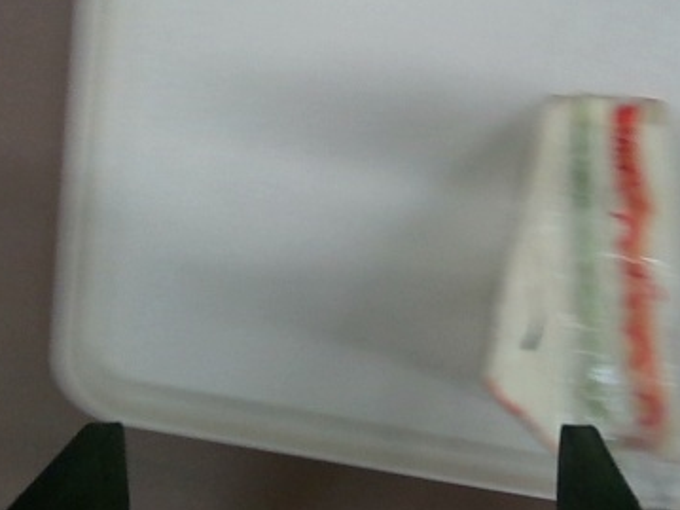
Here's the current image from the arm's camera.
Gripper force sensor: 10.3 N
In this picture, how far from the camera is the tray at (285, 112)?

31.1 cm.

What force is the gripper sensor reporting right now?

10.3 N

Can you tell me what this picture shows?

A slightly blurry view looks down on a pale tray with rounded corners on a brownish surface, with what looks like a wrapped sandwich wedge at the right and two dark gripper tips at the bottom.

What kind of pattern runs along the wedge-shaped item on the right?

It has lengthwise stripes of green and red between whitish layers.

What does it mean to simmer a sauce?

Cook it gently just below boiling

